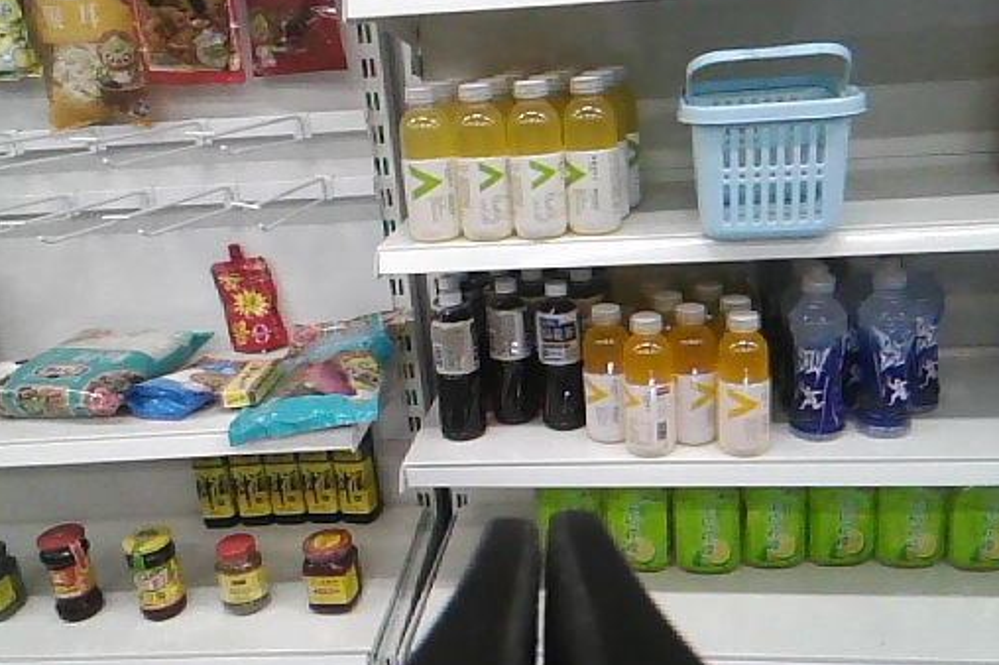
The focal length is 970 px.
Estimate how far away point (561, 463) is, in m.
1.268
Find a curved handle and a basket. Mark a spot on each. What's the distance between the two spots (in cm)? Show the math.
Curved handle: at (789, 52), depth ≈ 102.0 cm
Basket: at (767, 136), depth ≈ 104.6 cm
Offset in the image plane ≈ 8.5 cm
Depth offset = 104.6 - 102.0 = 2.6 cm
Distance = √(offset in the image plane² + depth offset²) = √(8.5² + 2.6²) = 8.9 cm
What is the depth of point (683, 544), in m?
1.438
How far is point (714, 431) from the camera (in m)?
1.268
